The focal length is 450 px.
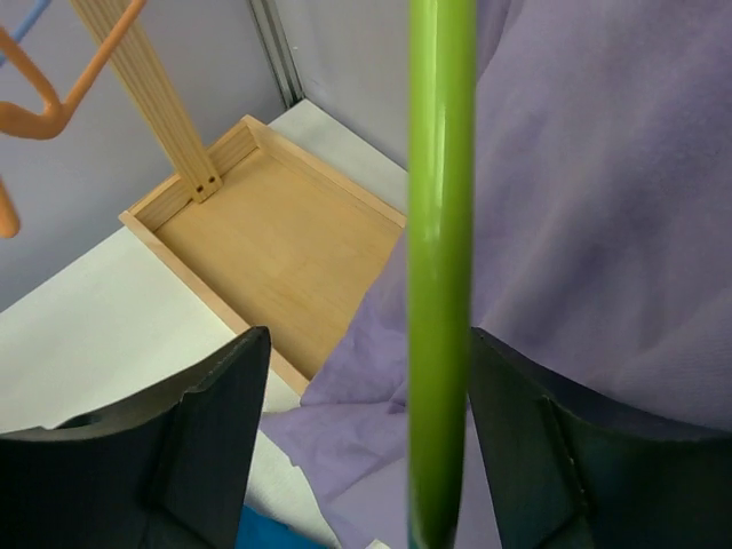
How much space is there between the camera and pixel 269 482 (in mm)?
470

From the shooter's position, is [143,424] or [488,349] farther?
[488,349]

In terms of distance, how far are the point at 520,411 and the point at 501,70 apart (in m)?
0.166

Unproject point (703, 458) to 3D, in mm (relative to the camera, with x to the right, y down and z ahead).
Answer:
(34, 18, 45)

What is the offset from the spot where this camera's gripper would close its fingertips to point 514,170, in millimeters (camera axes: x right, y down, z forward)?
(69, -70, 60)

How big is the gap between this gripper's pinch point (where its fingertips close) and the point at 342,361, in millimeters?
336

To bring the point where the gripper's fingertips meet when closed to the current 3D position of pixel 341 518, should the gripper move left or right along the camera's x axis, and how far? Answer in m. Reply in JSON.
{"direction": "left", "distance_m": 0.026}

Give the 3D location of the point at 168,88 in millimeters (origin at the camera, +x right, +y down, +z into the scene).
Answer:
(-237, -224, 522)

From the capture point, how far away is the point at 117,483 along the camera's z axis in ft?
0.197

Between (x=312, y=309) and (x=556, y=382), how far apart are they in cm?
47.3

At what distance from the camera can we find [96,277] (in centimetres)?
62.4

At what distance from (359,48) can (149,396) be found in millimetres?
552

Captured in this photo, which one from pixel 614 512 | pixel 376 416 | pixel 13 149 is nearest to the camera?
pixel 614 512

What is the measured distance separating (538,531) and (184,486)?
67 mm

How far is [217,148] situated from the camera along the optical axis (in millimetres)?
638

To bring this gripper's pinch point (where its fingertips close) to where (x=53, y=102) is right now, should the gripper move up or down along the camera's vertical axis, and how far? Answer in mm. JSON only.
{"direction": "up", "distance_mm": 90}

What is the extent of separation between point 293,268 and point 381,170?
19.7cm

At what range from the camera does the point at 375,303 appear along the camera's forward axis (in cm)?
47.8

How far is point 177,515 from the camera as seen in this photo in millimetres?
79

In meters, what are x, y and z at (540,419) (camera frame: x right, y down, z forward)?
(0.032, 0.026, 0.083)

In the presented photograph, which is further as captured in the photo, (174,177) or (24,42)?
(174,177)

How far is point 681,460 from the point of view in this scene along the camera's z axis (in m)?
0.047

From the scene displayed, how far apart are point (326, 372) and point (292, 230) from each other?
22.7cm

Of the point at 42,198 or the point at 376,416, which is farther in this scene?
the point at 42,198

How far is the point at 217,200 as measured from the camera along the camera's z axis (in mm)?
655

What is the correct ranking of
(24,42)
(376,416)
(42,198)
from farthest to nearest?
(42,198) → (24,42) → (376,416)

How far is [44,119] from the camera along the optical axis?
173 millimetres
